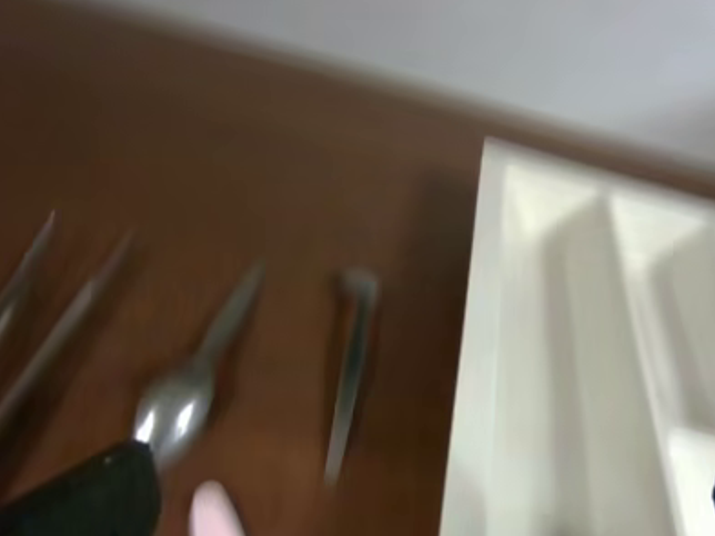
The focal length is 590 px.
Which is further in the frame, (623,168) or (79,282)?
(623,168)

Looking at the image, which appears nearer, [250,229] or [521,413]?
[521,413]

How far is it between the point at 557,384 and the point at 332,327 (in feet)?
0.42

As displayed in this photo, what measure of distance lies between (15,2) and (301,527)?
21.33 inches

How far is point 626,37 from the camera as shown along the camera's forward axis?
20.47 inches

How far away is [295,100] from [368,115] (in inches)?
2.49

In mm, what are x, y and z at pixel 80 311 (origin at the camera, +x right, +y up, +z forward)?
(-134, -21, 312)

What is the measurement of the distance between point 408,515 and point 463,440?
0.05 m

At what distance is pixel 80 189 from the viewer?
384 mm

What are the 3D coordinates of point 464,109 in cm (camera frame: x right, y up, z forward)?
(10.6, 15.5, 56.7)

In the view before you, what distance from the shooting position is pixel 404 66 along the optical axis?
0.58 m

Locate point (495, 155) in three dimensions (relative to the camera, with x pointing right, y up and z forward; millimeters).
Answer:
(100, 81, 416)

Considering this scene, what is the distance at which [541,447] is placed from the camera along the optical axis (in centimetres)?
28.7

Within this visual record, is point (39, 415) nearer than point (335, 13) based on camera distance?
Yes

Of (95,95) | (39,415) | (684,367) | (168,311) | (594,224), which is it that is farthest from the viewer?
(95,95)

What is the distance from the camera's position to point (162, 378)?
0.28 meters

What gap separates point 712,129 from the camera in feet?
1.81

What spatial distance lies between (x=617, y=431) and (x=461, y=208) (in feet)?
0.70

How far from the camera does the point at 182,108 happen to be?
1.570 feet

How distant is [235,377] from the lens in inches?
11.62

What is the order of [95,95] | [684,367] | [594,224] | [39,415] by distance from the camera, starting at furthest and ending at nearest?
[95,95], [594,224], [684,367], [39,415]

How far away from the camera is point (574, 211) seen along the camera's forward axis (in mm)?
406

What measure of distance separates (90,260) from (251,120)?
0.622 ft
